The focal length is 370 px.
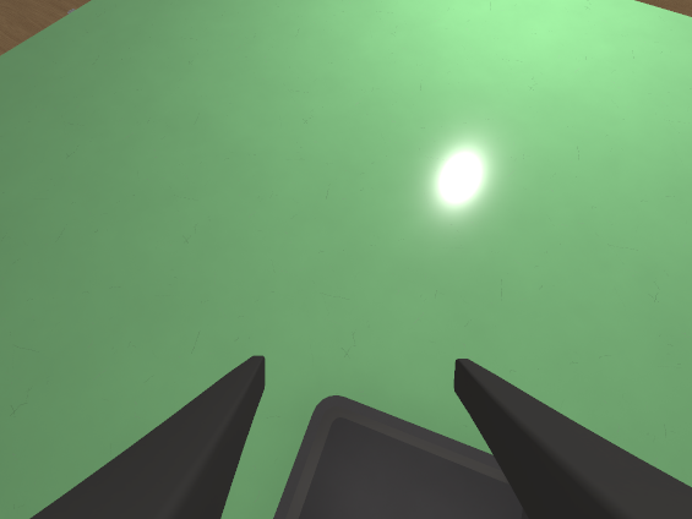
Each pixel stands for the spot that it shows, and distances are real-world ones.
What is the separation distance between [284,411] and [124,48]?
473mm

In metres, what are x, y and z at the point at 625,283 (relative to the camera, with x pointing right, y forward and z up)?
(0.224, 0.303, -0.019)

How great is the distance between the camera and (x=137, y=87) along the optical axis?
1.374 ft

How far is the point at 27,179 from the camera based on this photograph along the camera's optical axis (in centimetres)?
36.1

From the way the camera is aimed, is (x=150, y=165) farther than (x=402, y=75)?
No

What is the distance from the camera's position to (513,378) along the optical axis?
27.1 cm

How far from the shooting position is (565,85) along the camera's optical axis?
0.407 meters

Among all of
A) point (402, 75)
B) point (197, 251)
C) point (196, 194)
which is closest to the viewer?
point (197, 251)

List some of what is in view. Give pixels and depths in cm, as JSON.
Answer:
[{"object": "bin", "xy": [393, 491], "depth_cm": 23.8}]

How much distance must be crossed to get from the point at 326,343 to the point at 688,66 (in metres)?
0.497

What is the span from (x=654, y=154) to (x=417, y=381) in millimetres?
321

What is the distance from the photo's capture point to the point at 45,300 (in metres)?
0.303

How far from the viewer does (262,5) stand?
485mm

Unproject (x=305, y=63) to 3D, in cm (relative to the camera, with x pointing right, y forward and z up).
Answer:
(-4.7, 43.2, 22.9)

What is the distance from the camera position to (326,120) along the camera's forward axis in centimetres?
39.0

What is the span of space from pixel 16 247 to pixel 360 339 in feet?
1.044

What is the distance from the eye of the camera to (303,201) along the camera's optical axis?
0.344 m
